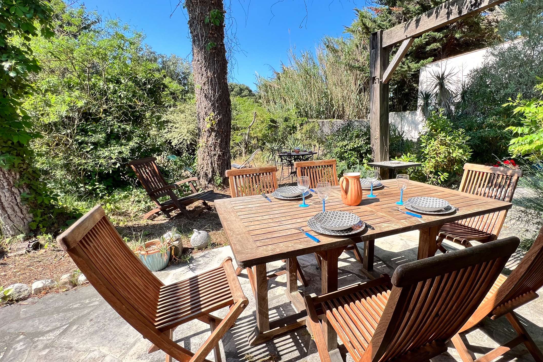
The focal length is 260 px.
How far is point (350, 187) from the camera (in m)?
1.911
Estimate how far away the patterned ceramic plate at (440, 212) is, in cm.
173.5
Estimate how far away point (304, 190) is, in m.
2.027
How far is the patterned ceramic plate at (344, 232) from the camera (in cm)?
145.8
